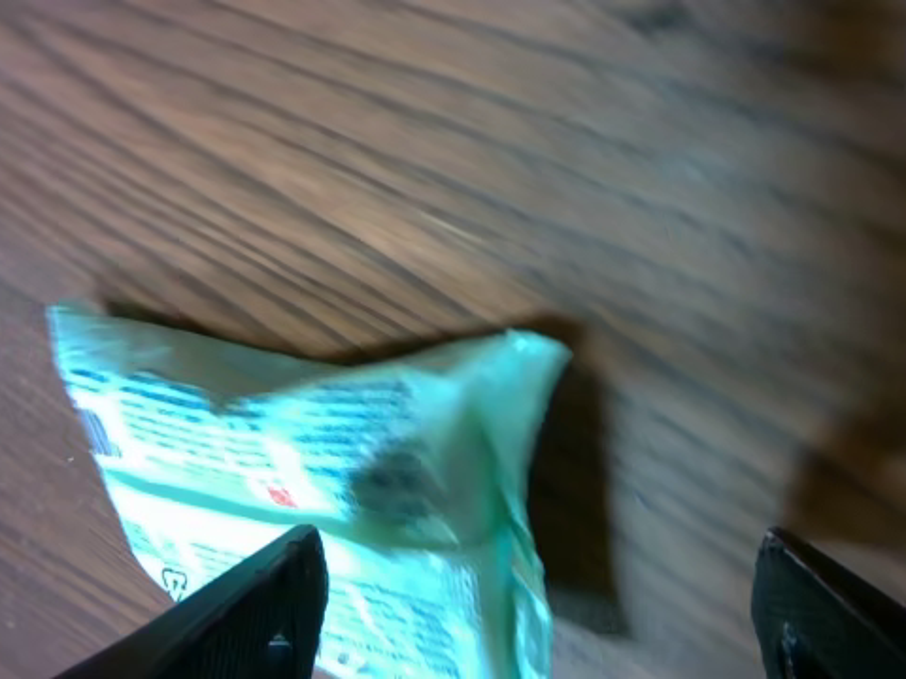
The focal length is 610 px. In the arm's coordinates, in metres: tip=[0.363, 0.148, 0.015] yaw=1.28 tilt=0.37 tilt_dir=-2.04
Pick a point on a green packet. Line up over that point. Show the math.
Green packet: at (253, 442)
Spot straight below the gripper: (581, 479)
Error right in the image ~ -0.056 m
Error up in the image ~ 0.008 m
Image right, in the arm's axes = (cos(yaw), sin(yaw)) = (cos(1.28), sin(1.28)) = (0.287, 0.958)
Image up, in the arm's axes = (-sin(yaw), cos(yaw)) = (-0.958, 0.287)
Move = error right * image right + error up * image up = -0.056 * (0.287, 0.958) + 0.008 * (-0.958, 0.287) = (-0.024, -0.051) m
New position = tip + move = (0.363, 0.148) + (-0.024, -0.051) = (0.339, 0.097) m
Distance to move = sqrt((-0.024)**2 + (-0.051)**2) = 0.056 m
Lined up to begin with (within 0.02 m)? 0.056 >= 0.02, so no
